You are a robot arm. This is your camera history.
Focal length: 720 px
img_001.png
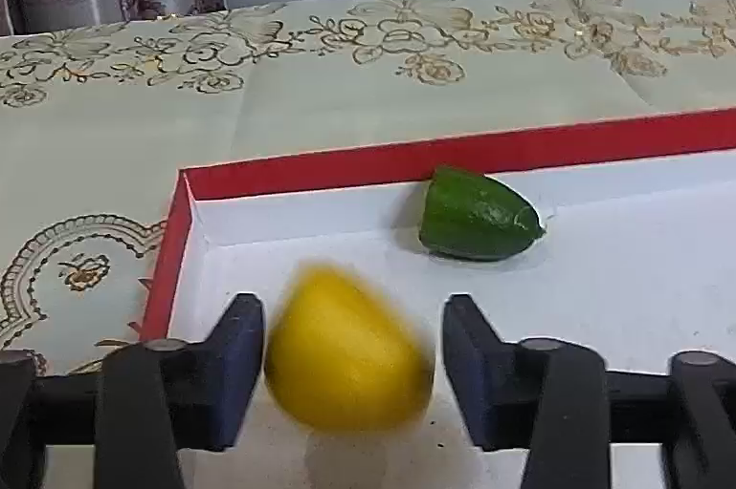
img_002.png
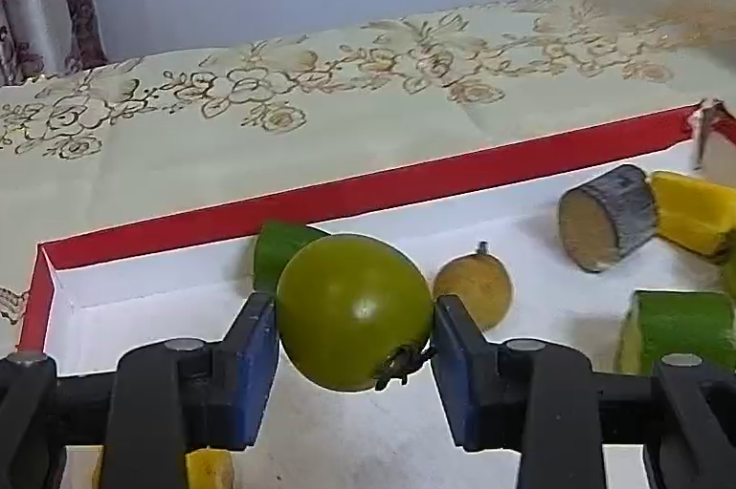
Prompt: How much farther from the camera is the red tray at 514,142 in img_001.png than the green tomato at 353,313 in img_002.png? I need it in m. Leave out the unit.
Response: 0.13

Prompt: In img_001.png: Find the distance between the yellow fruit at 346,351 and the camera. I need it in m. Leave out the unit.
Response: 0.13

